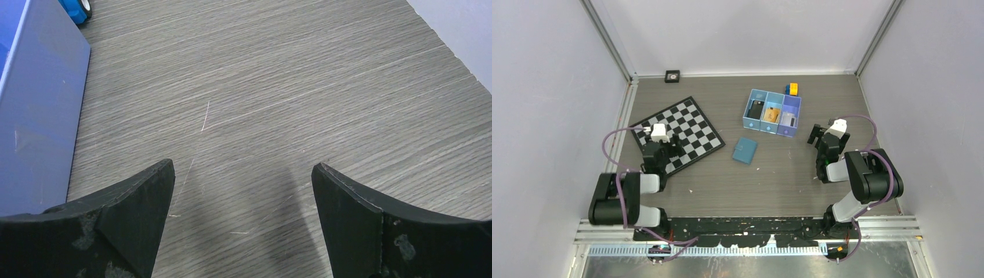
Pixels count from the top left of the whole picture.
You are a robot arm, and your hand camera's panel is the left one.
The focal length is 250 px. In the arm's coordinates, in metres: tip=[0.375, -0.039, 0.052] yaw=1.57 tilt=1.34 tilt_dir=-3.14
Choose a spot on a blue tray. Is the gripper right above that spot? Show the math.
Blue tray: pixel (41, 104)
Going straight down, the gripper lands at: (245, 186)
Error right in the image: about -0.131 m
Error up in the image: about 0.041 m
Image right, in the arm's axes = (cos(yaw), sin(yaw)) = (cos(1.57), sin(1.57)) = (0.001, 1.000)
Image up, in the arm's axes = (-sin(yaw), cos(yaw)) = (-1.000, 0.001)
Move = error right * image right + error up * image up = -0.131 * (0.001, 1.000) + 0.041 * (-1.000, 0.001) = (-0.041, -0.131) m
Target = tip + move = (0.375, -0.039) + (-0.041, -0.131) = (0.334, -0.170) m
Length of the move = sqrt((-0.041)^2 + (-0.131)^2) = 0.137 m
Lined up (within 0.02 m)? 0.137 >= 0.02, so no
